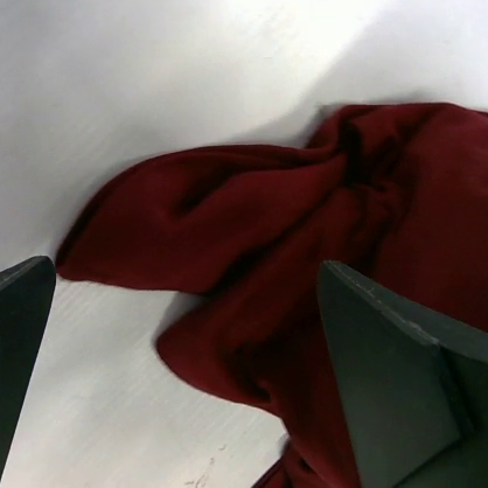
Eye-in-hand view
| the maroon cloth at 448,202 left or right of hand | right |
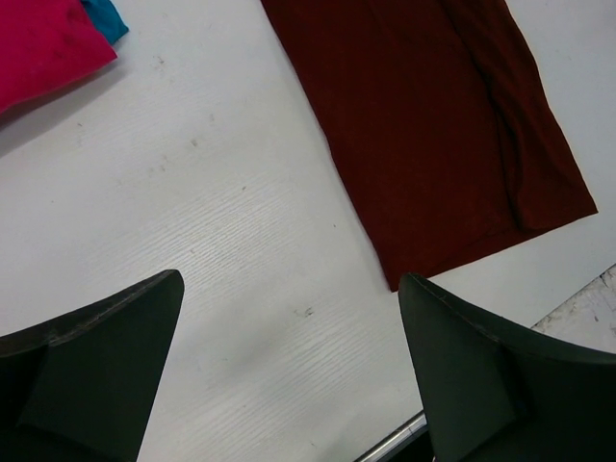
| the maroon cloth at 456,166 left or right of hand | right |
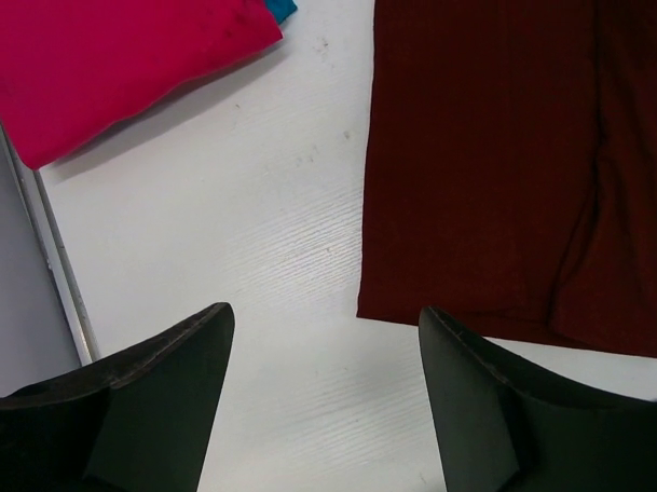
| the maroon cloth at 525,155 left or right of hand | right |
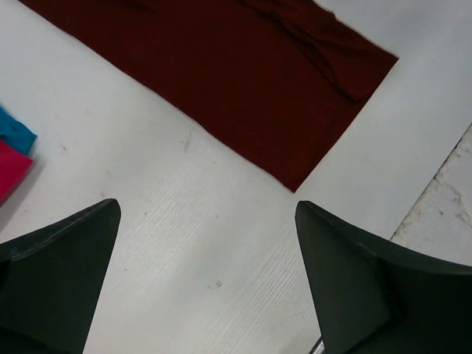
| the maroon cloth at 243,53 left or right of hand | right |
